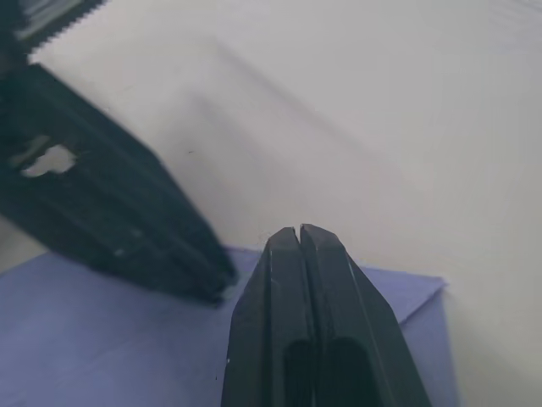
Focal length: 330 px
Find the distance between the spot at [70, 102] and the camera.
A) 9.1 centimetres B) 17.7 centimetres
A) 9.1 centimetres
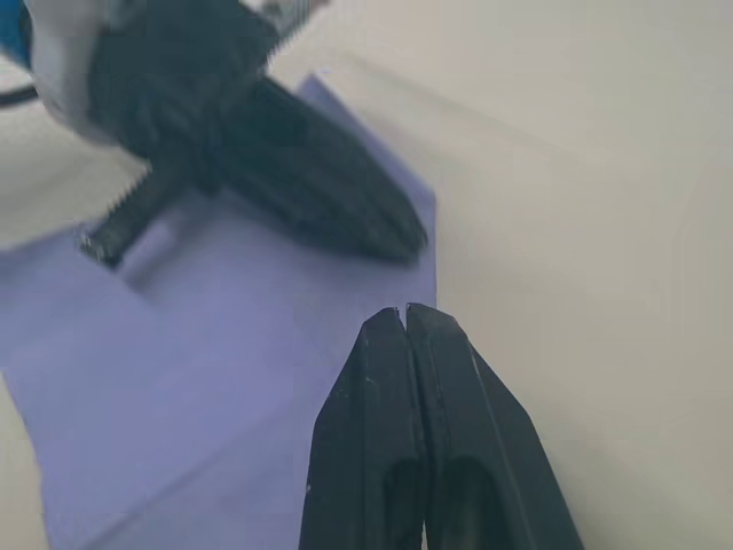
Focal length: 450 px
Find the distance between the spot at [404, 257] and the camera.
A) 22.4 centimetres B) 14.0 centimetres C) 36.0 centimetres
B) 14.0 centimetres
